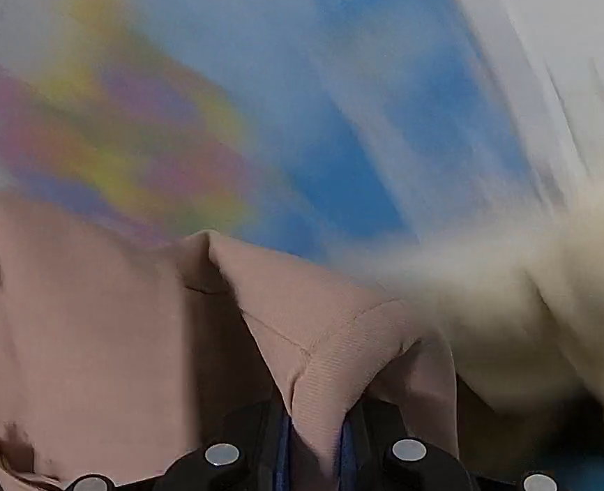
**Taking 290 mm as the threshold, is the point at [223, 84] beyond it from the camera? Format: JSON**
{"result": true}

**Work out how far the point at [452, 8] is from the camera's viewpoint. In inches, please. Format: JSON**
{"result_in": 10.2}

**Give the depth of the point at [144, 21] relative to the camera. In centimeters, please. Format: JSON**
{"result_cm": 39.8}

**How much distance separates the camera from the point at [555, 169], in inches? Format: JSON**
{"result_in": 11.5}

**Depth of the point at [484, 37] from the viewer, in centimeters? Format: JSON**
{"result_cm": 26.1}

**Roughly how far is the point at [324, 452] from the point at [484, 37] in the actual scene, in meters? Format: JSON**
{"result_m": 0.287}

